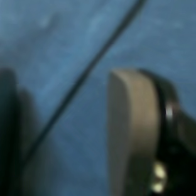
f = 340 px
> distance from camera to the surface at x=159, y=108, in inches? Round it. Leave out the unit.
4
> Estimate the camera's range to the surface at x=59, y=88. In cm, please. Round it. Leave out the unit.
12
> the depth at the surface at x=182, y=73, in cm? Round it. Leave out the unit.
13
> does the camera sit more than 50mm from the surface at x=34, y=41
yes
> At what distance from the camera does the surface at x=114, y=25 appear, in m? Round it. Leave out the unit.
0.13
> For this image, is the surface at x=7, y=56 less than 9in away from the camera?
yes
